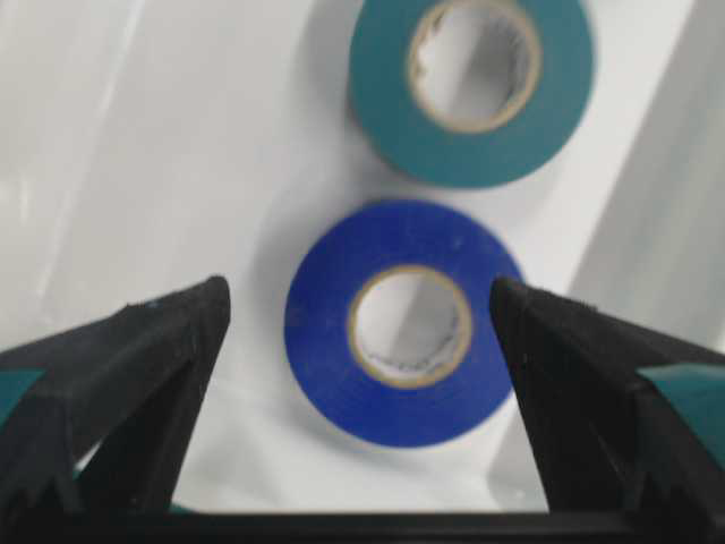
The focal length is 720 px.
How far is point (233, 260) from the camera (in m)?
0.230
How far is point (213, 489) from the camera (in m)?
0.201
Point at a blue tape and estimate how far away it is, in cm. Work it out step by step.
Position in the image: (323, 341)
Edge pixels: (389, 445), (411, 199)
Size in pixels = √((411 - 389)² + (445 - 199)²) = 247 px
Physical size ≈ 7.4 cm
Depth = focal length · physical size / size in pixels = 720 · 7.4 / 247 = 21.6 cm
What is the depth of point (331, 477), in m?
0.225
